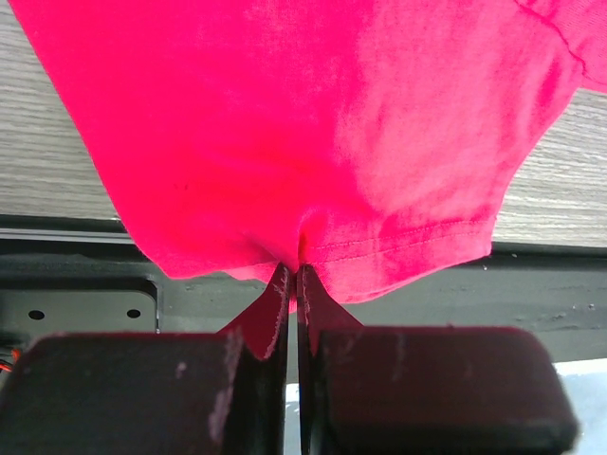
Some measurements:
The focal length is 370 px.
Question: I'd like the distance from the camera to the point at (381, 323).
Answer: About 24.0 centimetres

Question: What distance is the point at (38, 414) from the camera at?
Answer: About 2.9 centimetres

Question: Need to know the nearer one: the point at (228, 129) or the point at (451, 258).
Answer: The point at (228, 129)

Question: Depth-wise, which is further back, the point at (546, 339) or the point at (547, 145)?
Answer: The point at (546, 339)

